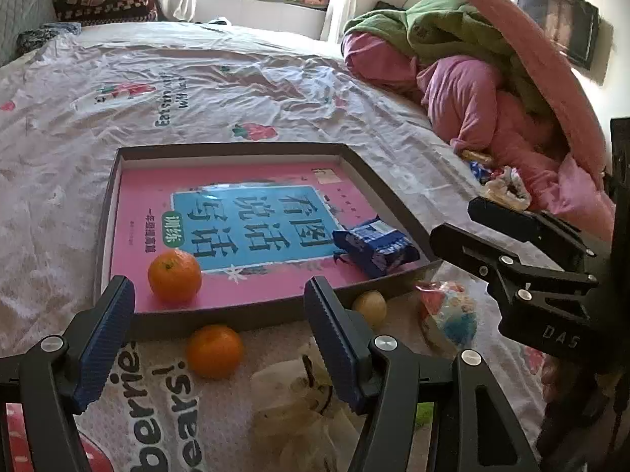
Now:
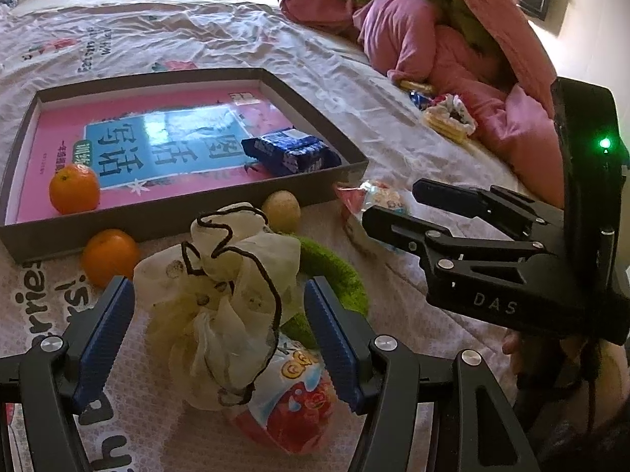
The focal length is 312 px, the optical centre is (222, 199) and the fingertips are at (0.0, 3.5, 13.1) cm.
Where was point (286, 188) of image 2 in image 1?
[376, 288]
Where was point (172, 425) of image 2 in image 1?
out of view
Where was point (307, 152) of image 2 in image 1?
[394, 250]
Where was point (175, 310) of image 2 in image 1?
[287, 413]
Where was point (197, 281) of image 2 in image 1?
[312, 390]
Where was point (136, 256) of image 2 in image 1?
[242, 355]
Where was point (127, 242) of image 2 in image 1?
[235, 340]
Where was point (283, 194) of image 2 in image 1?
[374, 295]
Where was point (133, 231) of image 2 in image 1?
[237, 326]
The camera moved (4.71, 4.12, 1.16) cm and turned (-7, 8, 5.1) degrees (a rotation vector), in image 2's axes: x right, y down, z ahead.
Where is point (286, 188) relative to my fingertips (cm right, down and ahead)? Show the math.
In image 1: (376, 288)
Lens distortion: too large to triangulate
Depth by eye ≈ 23.2 cm
Right of the camera = (x - centre x) * depth / focal length = (286 - 222) * 23.2 / 312 = 4.8 cm
Down from the camera = (y - centre y) * depth / focal length = (188 - 199) * 23.2 / 312 = -0.8 cm
Offset = (right, down, depth) - fingertips = (4.8, -0.8, 23.2) - (0.0, 3.5, 13.1) = (4.8, -4.3, 10.1) cm
Would closing now pinch that exact spot? no
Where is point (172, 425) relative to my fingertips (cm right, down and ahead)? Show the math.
In image 1: out of view, so can't triangulate
Depth by eye ≈ 12.8 cm
Right of the camera ≈ -2.6 cm
Down from the camera ≈ 11.6 cm
Offset = (right, down, depth) - fingertips = (-2.6, 11.6, 12.8) - (0.0, 3.5, 13.1) = (-2.6, 8.1, -0.3) cm
Would closing now pinch that exact spot? no
